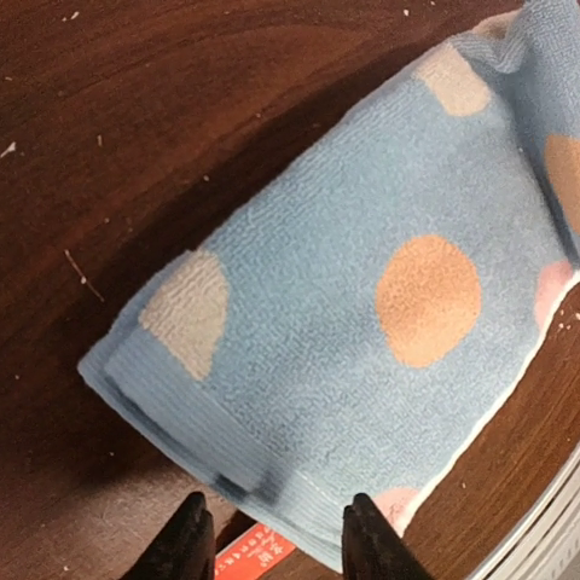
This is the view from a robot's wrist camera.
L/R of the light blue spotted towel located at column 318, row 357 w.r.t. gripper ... Right.
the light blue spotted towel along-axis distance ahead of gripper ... 3.6 centimetres.
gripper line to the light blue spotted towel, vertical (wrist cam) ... 2.5 centimetres up.
